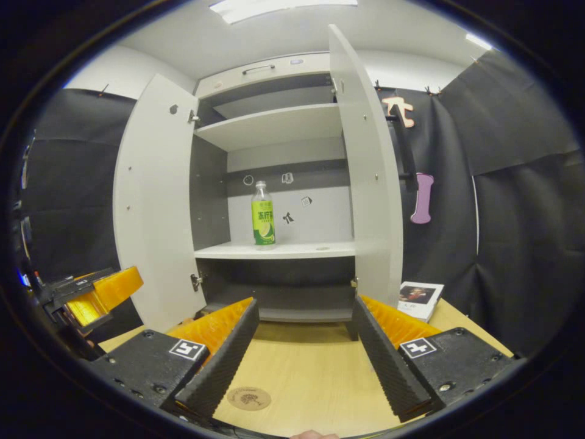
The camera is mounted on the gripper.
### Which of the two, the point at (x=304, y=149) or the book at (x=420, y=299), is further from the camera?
The point at (x=304, y=149).

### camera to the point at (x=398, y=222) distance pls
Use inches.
6.8 in.

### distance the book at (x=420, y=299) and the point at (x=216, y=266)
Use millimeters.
668 mm.

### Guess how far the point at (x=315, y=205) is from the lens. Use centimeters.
67.7 cm.

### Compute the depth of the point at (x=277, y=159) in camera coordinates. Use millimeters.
695 mm.

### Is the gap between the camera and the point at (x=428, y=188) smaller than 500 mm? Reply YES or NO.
NO.

